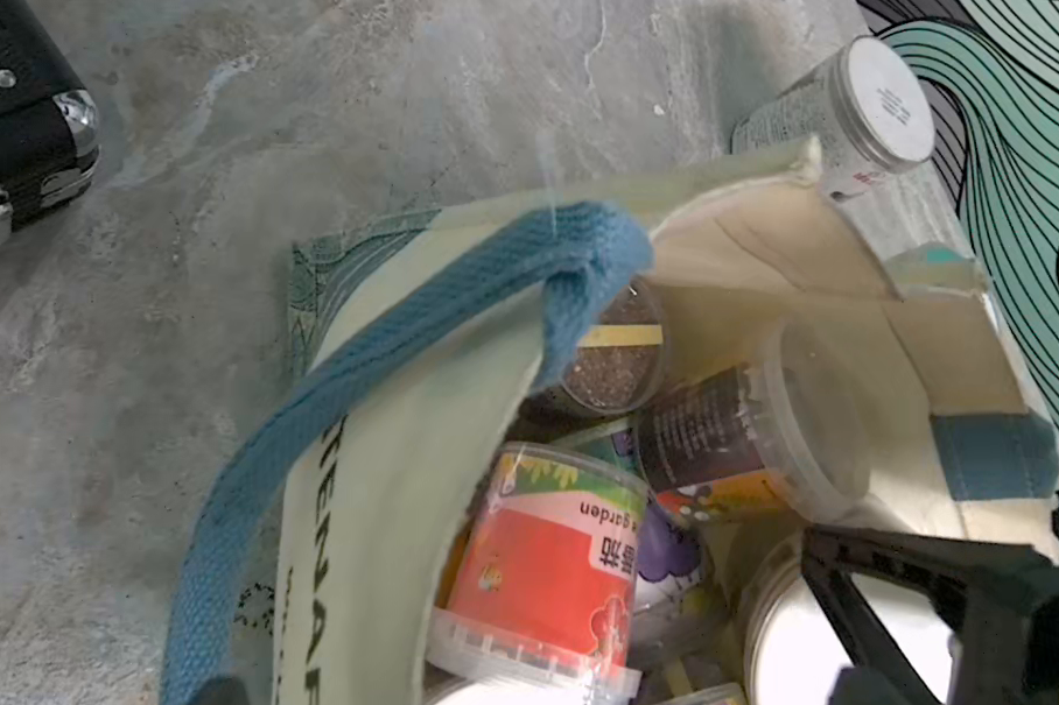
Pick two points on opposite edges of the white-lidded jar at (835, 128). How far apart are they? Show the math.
Physical span ≈ 8.0 cm
Endpoints: (799, 80), (876, 183)
Span in pixels = √((876 - 799)² + (183 - 80)²) = 129 px
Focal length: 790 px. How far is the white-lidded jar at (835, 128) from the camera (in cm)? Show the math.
Distance from the camera = focal length · physical span / span in pixels = 790 · 8.0 / 129 = 49.0 cm
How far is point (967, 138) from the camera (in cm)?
74.2
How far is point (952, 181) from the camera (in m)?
0.762
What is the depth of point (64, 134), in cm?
26.7
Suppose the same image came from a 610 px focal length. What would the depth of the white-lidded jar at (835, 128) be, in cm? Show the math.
Distance from the camera = focal length · physical span / span in pixels = 610 · 8.0 / 129 = 37.8 cm
